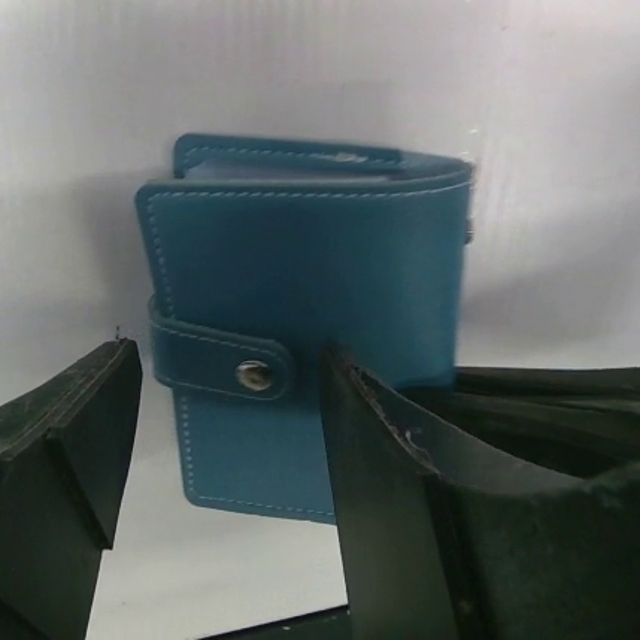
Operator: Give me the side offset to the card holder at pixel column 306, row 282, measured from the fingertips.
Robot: Maybe 1.9 cm to the right.
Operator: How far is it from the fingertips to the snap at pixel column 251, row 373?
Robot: About 0.9 cm from the snap at pixel column 251, row 373.
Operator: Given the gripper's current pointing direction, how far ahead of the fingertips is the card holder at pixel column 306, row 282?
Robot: Roughly 0.8 cm.
